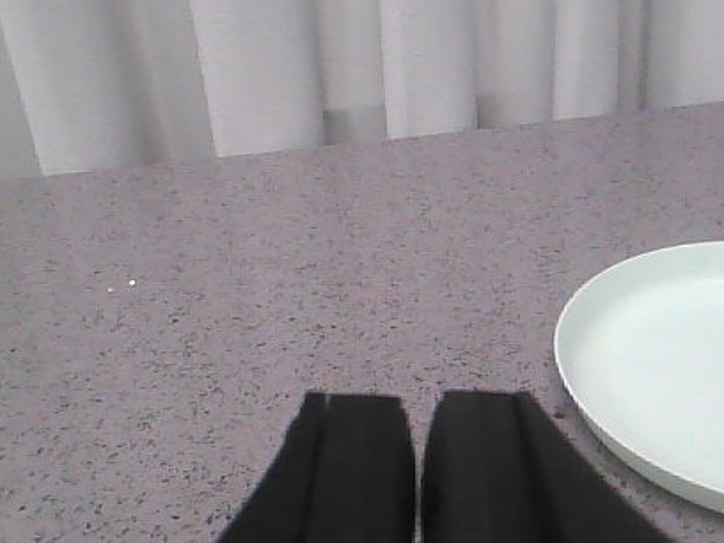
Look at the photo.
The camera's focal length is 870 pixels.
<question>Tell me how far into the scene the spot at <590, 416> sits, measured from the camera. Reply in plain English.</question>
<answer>Approximately 13.2 inches.</answer>
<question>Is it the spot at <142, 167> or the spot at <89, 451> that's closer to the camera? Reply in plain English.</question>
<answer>Pretty sure it's the spot at <89, 451>.</answer>
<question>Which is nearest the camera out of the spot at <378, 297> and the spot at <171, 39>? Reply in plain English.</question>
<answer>The spot at <378, 297> sits closer.</answer>
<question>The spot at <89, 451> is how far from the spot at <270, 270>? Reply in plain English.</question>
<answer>Straight line: 6.2 inches.</answer>
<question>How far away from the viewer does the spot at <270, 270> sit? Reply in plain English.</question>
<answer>Its depth is about 20.0 inches.</answer>
